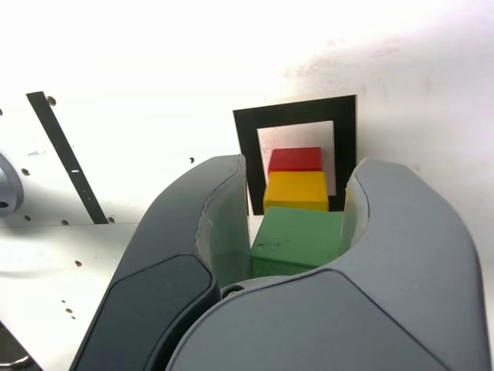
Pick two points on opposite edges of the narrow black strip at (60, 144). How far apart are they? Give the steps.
Physical size ≈ 14.8 cm
Edges: (34, 92), (99, 223)
Size in pixels = sqrt((99 - 34)^2 + (223 - 92)^2) = 146 px
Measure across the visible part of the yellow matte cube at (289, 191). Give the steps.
Physical size ≈ 4.0 cm
Edges: (265, 192), (325, 190)
Size in pixels = sqrt((325 - 265)^2 + (192 - 190)^2) = 60 px
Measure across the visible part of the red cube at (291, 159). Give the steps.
Physical size ≈ 3.9 cm
Edges: (270, 160), (321, 159)
Size in pixels = sqrt((321 - 270)^2 + (160 - 159)^2) = 51 px
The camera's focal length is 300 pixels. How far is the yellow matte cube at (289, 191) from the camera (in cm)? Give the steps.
Distance = focal length * physical size / size in pixels = 300 * 4.0 / 60 = 20.0 cm
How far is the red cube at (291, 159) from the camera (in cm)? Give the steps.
Distance = focal length * physical size / size in pixels = 300 * 3.9 / 51 = 22.9 cm
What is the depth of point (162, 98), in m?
0.255
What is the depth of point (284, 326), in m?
0.054
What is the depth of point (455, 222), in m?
0.071
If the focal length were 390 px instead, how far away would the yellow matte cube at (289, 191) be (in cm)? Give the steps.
Distance = focal length * physical size / size in pixels = 390 * 4.0 / 60 = 26.0 cm
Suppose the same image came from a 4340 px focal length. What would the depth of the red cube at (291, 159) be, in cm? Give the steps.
Distance = focal length * physical size / size in pixels = 4340 * 3.9 / 51 = 331.9 cm
